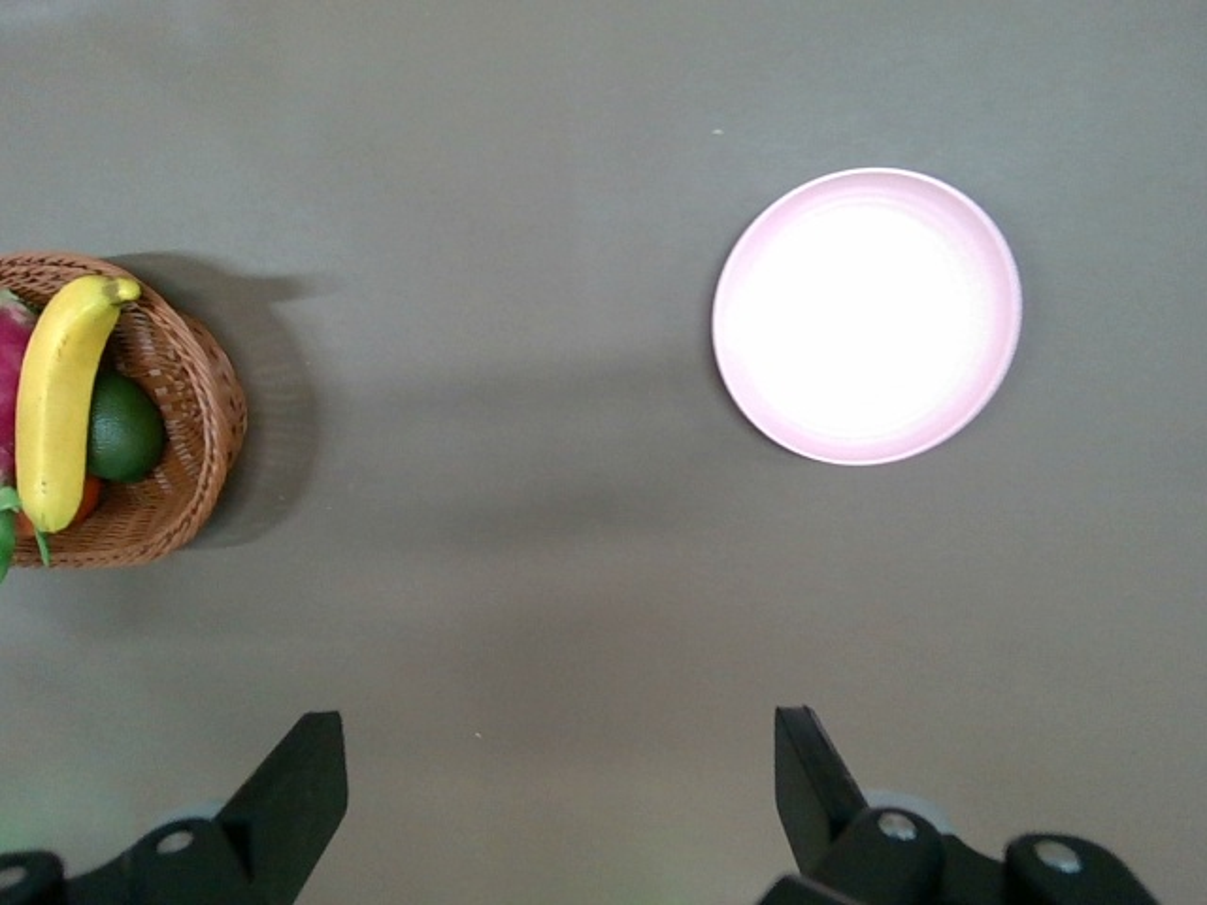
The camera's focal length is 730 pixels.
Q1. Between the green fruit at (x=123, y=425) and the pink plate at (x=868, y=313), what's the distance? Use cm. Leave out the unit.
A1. 55.5

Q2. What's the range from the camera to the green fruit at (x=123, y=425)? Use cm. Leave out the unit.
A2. 55.3

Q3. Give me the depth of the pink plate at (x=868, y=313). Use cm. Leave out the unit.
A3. 49.5

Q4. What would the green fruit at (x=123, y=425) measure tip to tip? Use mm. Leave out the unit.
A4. 80

